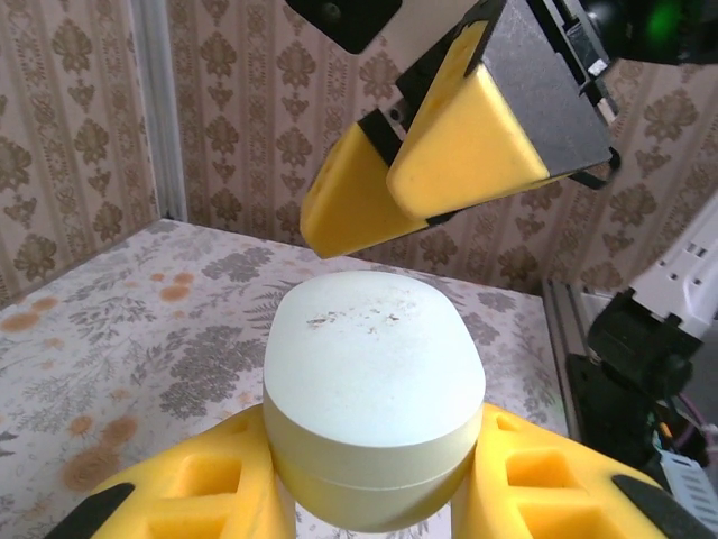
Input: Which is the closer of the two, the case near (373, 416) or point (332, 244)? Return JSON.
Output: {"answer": "case near (373, 416)"}
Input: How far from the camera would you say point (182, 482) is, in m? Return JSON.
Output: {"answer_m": 0.065}
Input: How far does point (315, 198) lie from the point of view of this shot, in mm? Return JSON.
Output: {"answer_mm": 180}
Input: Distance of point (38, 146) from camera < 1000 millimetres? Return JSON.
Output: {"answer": true}
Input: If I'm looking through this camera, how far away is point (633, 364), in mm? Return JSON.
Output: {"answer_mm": 409}
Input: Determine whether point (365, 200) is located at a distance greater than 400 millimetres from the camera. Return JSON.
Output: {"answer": false}
